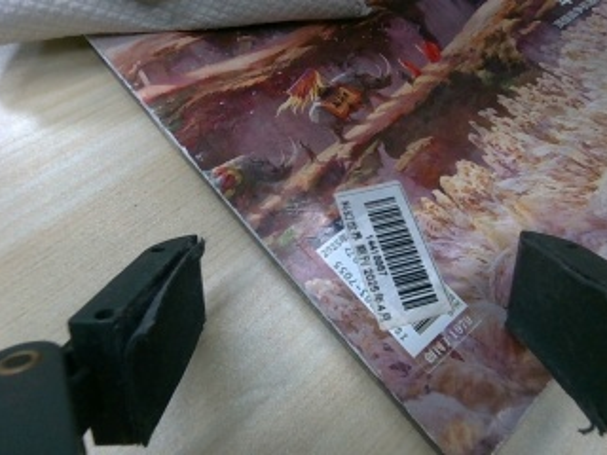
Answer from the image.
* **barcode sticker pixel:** column 397, row 251
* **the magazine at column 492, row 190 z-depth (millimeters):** 115
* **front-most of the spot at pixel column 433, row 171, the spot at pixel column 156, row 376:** spot at pixel column 156, row 376
